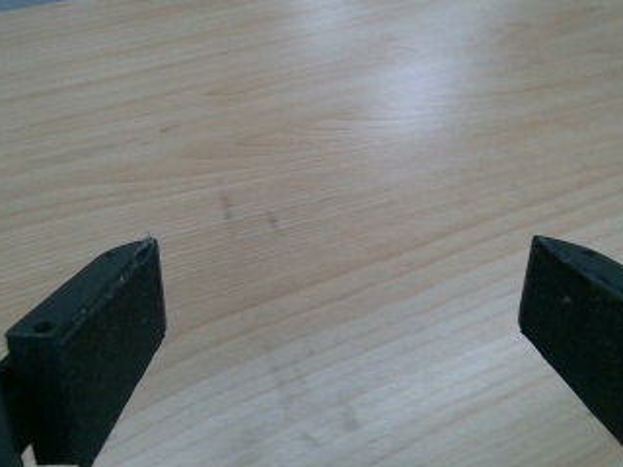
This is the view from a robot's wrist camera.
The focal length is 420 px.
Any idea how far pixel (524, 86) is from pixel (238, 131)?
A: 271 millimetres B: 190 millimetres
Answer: B
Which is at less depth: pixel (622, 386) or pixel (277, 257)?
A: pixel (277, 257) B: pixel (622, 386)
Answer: B
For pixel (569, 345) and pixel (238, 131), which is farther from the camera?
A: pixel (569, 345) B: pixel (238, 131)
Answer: B
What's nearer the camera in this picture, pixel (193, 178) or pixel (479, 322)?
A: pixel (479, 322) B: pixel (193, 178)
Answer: A
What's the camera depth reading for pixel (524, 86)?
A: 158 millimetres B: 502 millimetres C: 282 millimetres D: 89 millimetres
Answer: C
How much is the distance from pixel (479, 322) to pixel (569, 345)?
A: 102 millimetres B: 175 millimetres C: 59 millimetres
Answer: A
